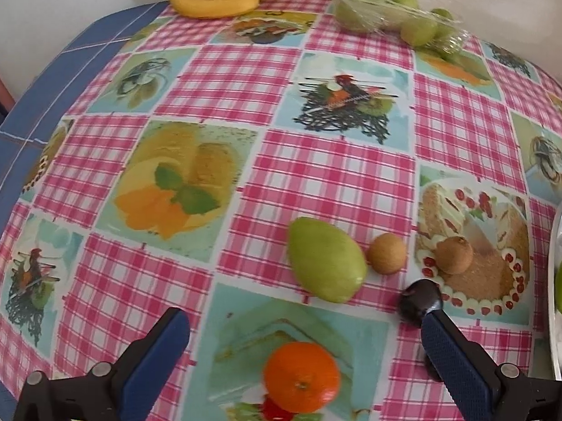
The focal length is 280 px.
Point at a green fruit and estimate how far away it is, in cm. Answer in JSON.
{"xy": [327, 259], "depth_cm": 14.5}
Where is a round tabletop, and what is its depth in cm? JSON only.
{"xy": [344, 163], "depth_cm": 20.7}
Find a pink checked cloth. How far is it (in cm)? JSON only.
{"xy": [226, 86], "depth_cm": 24.3}
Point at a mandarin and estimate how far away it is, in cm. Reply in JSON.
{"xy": [301, 377], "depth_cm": 12.1}
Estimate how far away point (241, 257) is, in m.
0.179
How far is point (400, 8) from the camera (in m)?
0.230
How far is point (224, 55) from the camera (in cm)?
26.4
